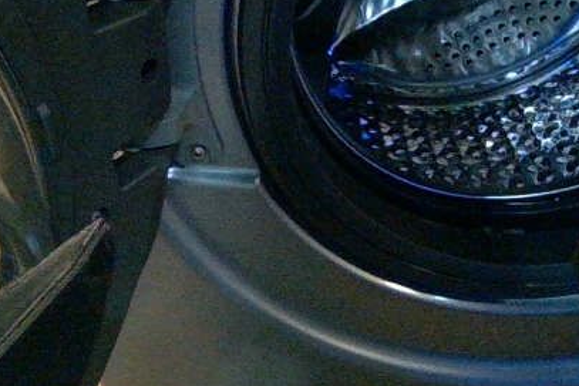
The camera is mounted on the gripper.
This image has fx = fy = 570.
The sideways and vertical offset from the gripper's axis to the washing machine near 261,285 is 2.8 cm to the left and 21.8 cm down.
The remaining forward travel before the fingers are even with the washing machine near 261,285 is 20.9 cm.
